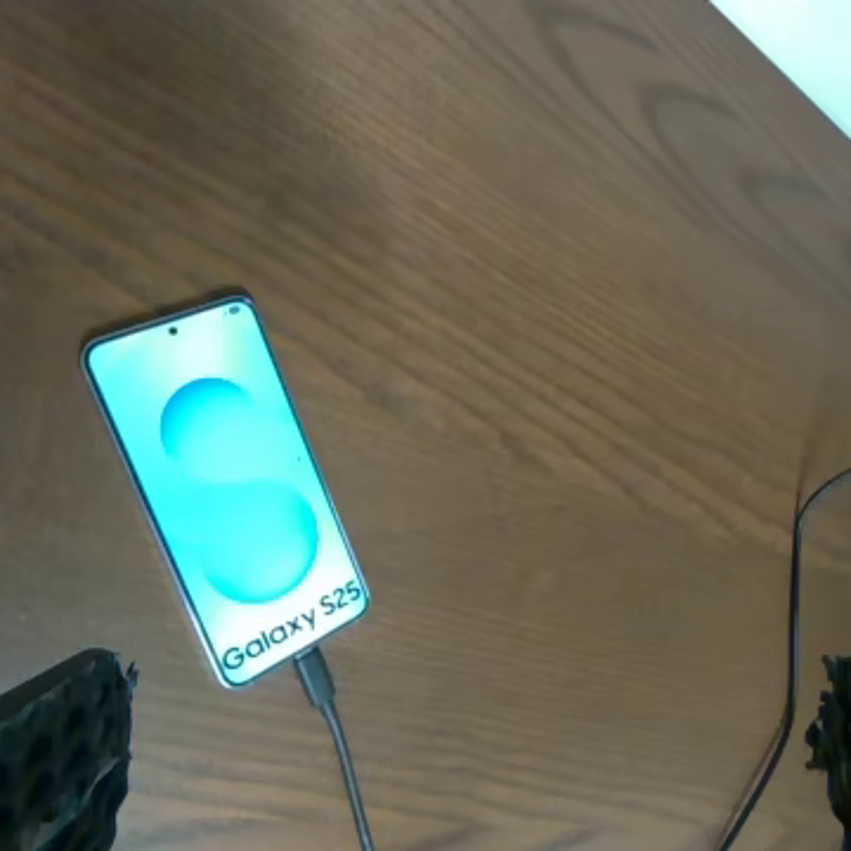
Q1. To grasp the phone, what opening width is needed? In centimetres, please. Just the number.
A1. 6.7

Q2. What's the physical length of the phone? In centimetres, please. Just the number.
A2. 14.3

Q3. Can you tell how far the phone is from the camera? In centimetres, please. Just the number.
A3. 29.6

